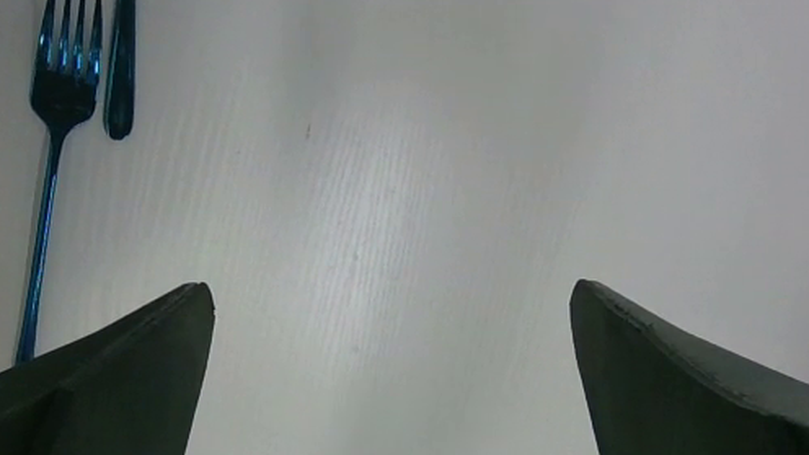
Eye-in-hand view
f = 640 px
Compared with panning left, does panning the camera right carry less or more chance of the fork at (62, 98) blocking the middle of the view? less
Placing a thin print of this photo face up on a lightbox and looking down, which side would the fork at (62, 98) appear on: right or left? left
